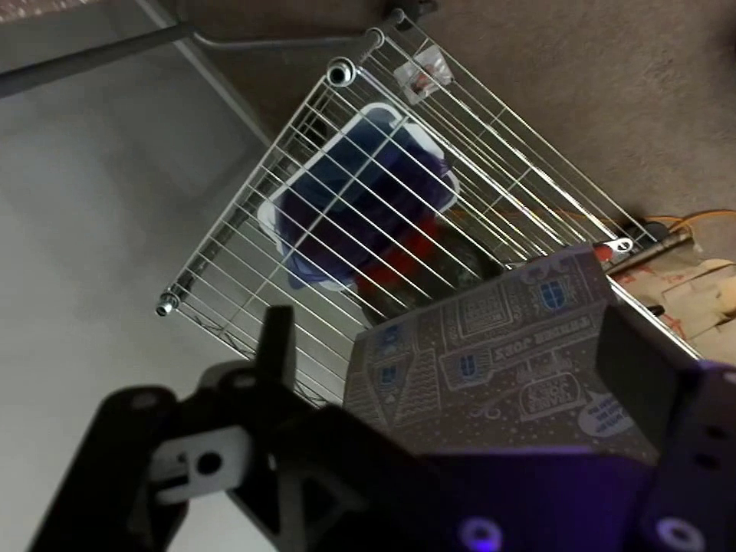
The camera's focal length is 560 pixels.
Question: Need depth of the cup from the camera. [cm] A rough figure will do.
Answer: I can't spot any cup.

Question: Give a pixel on the white-rimmed bin, and its distance along the optical axis in cm.
Answer: x=356, y=192, 83 centimeters

